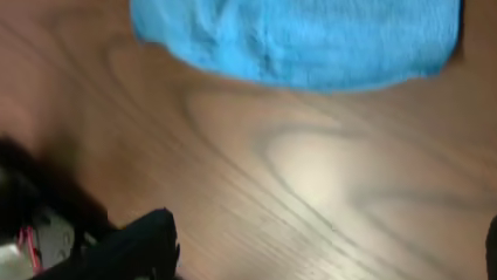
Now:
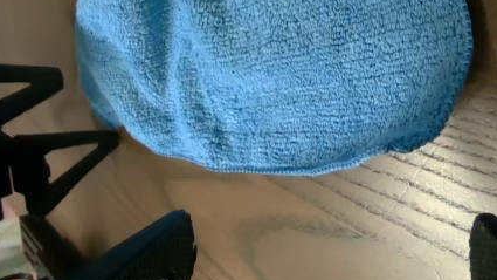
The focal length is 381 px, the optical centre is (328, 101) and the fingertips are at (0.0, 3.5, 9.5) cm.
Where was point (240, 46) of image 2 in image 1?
[309, 5]
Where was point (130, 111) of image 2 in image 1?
[187, 30]
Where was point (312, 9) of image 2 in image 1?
out of view
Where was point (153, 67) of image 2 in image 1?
[218, 3]
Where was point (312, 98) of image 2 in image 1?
[351, 48]
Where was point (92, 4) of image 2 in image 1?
out of view
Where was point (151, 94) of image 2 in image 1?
[207, 20]
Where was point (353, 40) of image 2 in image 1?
[391, 21]
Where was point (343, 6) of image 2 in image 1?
[389, 1]
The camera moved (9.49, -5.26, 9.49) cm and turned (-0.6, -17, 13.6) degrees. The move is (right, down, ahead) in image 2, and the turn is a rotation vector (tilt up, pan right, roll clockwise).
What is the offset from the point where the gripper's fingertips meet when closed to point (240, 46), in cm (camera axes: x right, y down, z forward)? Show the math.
Match in image 1: (309, 5)
Lens distortion: small
With the camera's turn undone = (309, 5) rotated by (0.6, 17, -13.6) degrees = (399, -8)
Shift in x = 399 − 240 = 159 px
Pixels from centre = 399 − 328 = 71 px
Depth = (focal length × move right − pixels from centre × move ahead) / shift = (381 × 9.49 − 71 × 9.49) / 159 = (3615.69 − 673.79) / 159 = 2941.9 / 159 = 18.5 cm
Right of the camera = (x − centre x) × depth / focal length = (240 − 328) × 18.5 / 381 = -4.3 cm
Down from the camera = (y − centre y) × depth / focal length = (46 − 101) × 18.5 / 381 = -2.7 cm
Offset = (right, down, depth) − fingertips = (-4.3, -2.7, 18.5) − (0.0, 3.5, 9.5) = (-4.3, -6.2, 9.0) cm
Between the fingers? no
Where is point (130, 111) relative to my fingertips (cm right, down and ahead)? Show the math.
Match in image 1: (187, 30)
Lens distortion: small
With the camera's turn undone = (187, 30) rotated by (0.6, 17, -13.6) degrees = (293, 51)
Shift in x = 293 − 130 = 163 px
Pixels from centre = 293 − 328 = -35 px
Depth = (focal length × move right − pixels from centre × move ahead) / shift = (381 × 9.49 − (-35) × 9.49) / 163 = (3615.69 − (-332.15)) / 163 = 3947.84 / 163 = 24.2 cm
Right of the camera = (x − centre x) × depth / focal length = (130 − 328) × 24.2 / 381 = -12.6 cm
Down from the camera = (y − centre y) × depth / focal length = (111 − 101) × 24.2 / 381 = 0.6 cm
Offset = (right, down, depth) − fingertips = (-12.6, 0.6, 24.2) − (0.0, 3.5, 9.5) = (-12.6, -2.9, 14.7) cm
Between the fingers? no
